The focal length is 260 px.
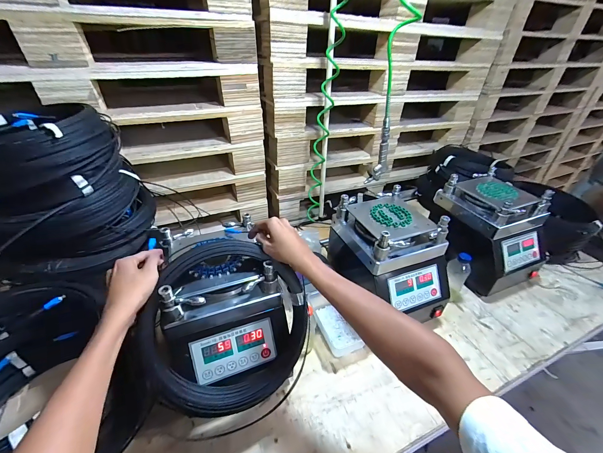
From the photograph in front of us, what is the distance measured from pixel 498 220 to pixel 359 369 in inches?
22.04

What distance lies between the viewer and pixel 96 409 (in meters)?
0.28

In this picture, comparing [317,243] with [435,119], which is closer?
[317,243]

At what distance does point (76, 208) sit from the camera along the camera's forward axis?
0.57 m

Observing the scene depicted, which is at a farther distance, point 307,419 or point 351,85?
point 351,85

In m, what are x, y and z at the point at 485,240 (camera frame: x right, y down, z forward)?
(0.548, 0.043, 0.785)

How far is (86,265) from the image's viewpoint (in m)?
0.60

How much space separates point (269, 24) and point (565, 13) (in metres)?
1.71

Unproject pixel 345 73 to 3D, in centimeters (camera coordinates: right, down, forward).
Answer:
(19.8, -68.6, 118.5)

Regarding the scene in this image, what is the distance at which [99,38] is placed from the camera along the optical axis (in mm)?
1124

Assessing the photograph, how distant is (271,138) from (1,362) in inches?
36.51

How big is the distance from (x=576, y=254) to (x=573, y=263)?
0.200ft

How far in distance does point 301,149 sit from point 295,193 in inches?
7.41

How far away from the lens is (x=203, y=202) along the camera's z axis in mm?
995

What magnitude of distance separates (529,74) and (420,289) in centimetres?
180.0

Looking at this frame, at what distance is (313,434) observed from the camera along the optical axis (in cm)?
52.8

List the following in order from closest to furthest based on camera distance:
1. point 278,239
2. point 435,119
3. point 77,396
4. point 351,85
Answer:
point 77,396 < point 278,239 < point 351,85 < point 435,119

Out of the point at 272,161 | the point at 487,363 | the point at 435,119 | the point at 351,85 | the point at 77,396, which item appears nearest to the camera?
the point at 77,396

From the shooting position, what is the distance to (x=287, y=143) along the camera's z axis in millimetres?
1011

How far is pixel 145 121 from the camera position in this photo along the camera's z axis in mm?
810

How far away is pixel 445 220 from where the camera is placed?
63.2 cm

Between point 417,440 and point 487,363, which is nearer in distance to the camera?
point 417,440

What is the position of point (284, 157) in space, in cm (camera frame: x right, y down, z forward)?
(-6.7, -26.9, 102.7)
